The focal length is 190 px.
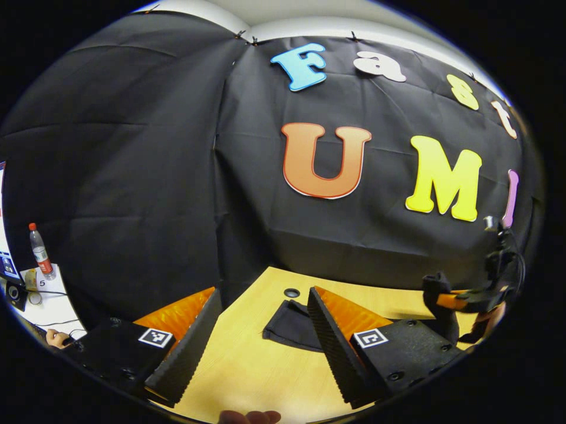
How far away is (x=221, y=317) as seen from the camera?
0.399m

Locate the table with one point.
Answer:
[253,371]

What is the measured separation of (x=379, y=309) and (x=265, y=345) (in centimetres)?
38.3

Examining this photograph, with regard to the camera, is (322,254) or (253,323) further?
(322,254)

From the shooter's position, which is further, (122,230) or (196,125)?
(196,125)

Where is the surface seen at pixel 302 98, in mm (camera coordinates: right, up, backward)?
(86, 506, -617)

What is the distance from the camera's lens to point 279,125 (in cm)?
65.9

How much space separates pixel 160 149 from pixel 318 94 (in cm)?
62.8

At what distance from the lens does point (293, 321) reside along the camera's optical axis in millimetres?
414

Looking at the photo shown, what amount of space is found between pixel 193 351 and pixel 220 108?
86.6 cm

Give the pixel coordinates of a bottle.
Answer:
(38, 250)

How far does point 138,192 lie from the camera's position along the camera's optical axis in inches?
19.33

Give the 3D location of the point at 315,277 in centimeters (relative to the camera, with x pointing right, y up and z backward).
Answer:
(12.9, -28.6, -68.0)

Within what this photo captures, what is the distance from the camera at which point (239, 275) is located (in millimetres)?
795

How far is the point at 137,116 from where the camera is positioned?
1.355 feet

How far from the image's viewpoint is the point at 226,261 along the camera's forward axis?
2.566ft

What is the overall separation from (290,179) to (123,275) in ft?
2.455

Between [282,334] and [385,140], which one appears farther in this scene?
[385,140]

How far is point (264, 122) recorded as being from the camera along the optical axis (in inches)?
25.92
